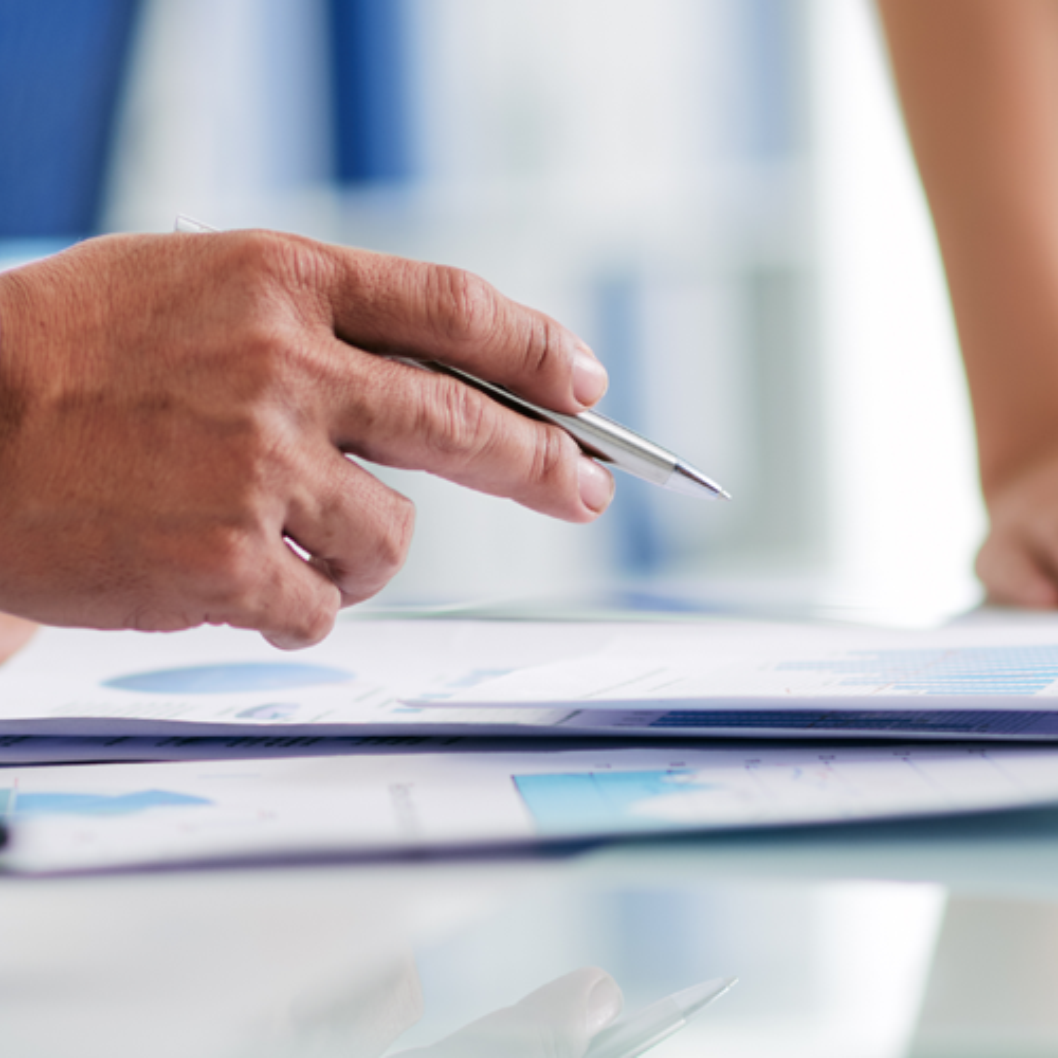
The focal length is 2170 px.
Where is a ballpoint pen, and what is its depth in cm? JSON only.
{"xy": [580, 426], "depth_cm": 50.7}
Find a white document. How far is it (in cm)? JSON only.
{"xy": [386, 803], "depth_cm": 40.2}
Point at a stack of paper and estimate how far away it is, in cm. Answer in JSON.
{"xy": [525, 733], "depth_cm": 46.2}
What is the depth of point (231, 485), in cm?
47.7
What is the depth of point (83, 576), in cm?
48.5
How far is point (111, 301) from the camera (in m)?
0.484
